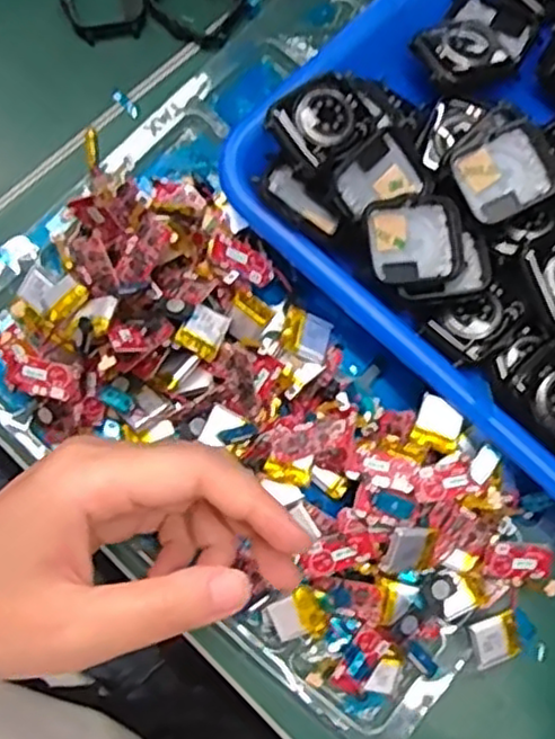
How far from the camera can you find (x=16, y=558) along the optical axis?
21.9 centimetres

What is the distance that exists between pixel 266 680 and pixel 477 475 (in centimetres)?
11.9

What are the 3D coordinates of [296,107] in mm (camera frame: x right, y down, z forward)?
(8, -108, 309)

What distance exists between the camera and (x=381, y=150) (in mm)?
317

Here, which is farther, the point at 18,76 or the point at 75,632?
the point at 18,76

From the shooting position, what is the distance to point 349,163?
0.31 metres

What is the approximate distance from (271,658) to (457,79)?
26.0cm

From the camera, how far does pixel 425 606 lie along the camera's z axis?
11.57 inches

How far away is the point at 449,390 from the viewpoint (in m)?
0.30

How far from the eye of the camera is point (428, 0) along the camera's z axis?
34.6 cm

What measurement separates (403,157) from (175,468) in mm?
177

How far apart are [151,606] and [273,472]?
9.5 cm

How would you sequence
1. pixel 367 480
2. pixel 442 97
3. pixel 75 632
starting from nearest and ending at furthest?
pixel 75 632 < pixel 367 480 < pixel 442 97

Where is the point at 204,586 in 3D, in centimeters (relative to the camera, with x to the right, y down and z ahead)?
(-2.2, 6.6, 22.5)

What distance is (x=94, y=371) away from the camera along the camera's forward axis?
1.031 feet

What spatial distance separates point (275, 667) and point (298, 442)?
0.09 m

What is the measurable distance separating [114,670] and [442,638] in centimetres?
24.9

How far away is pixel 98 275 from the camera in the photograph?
303 mm

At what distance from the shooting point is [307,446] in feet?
0.98

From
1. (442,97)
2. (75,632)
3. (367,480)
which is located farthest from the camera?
(442,97)

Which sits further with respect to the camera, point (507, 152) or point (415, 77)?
point (415, 77)

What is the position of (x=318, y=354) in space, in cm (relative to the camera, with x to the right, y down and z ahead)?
(1.8, -0.6, 31.7)

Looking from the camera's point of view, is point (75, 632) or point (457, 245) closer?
point (75, 632)
